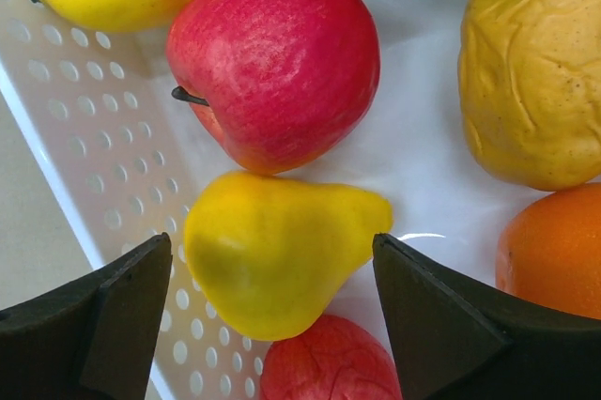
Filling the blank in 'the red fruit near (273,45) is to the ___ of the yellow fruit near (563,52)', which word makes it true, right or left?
left
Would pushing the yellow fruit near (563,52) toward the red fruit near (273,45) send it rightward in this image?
no
